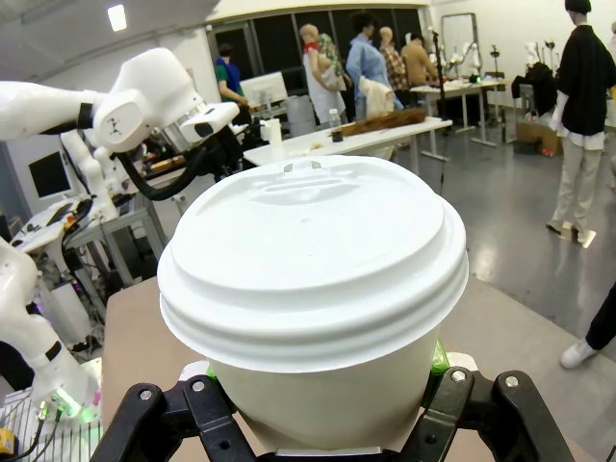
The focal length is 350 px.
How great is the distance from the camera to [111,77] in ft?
15.277

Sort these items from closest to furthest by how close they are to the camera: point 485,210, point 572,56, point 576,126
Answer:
point 572,56, point 576,126, point 485,210

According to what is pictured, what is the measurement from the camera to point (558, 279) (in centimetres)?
176.5

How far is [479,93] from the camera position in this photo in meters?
4.048

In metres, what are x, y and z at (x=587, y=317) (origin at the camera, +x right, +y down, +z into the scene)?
(1.512, 0.426, 1.428)

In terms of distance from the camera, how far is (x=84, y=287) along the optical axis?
2003 mm

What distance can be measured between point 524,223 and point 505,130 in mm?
2769

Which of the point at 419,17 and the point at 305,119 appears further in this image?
the point at 419,17

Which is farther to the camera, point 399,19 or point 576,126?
point 399,19

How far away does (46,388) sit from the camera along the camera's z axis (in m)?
0.615

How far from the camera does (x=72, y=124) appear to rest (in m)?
0.476

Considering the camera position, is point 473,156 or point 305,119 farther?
point 305,119

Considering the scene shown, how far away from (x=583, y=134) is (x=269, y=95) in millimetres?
4080

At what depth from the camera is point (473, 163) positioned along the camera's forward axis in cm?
367.0

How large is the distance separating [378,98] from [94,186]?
7.245 ft

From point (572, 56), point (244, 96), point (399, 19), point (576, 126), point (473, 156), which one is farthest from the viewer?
point (399, 19)

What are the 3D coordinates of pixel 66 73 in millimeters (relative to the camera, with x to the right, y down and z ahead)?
(-3897, -2665, 4260)

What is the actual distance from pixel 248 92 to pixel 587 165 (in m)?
4.109

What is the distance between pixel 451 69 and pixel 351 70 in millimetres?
3147

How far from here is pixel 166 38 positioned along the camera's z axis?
483.3cm

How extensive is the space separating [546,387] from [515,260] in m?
1.052

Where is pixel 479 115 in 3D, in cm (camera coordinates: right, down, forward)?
(245.8, -175.0, 439.7)

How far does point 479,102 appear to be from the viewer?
420.5cm
